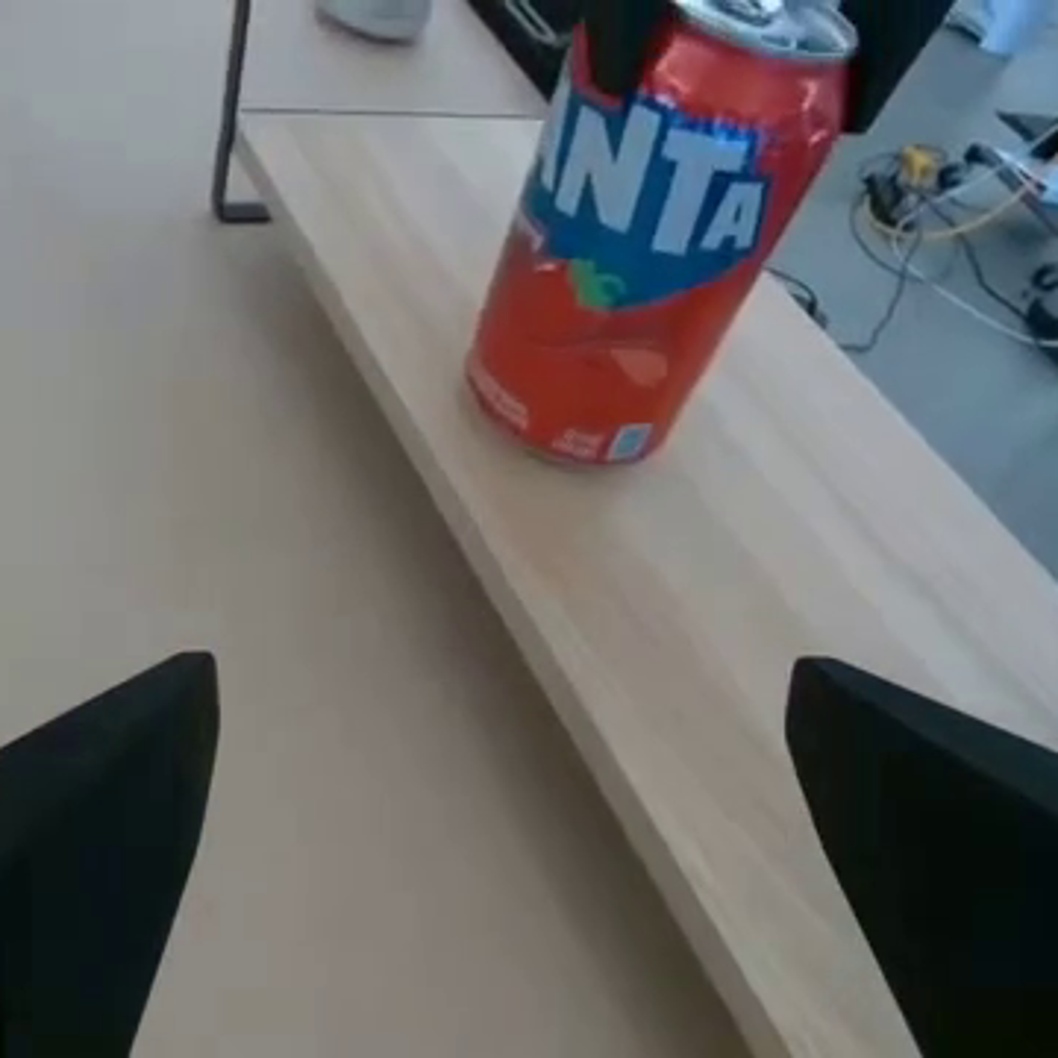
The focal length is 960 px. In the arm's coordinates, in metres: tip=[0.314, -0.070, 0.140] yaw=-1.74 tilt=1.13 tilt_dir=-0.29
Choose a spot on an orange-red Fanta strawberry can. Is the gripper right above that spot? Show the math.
Orange-red Fanta strawberry can: at (697, 101)
Going straight down, the gripper lands at: (313, 1043)
Gap right in the picture ~ 0.046 m
Gap up in the picture ~ 0.153 m
Picture right, in the arm's axes = (cos(yaw), sin(yaw)) = (cos(-1.74), sin(-1.74)) = (-0.168, -0.986)
Picture up, in the arm's axes = (-sin(yaw), cos(yaw)) = (0.986, -0.168)
Move = gap right * picture right + gap up * picture up = 0.046 * (-0.168, -0.986) + 0.153 * (0.986, -0.168) = (0.143, -0.071) m
New position = tip + move = (0.314, -0.070) + (0.143, -0.071) = (0.457, -0.141) m
Length of the move = sqrt(0.143**2 + (-0.071)**2) = 0.160 m
Lined up (within 0.02 m)? 0.160 >= 0.02, so no
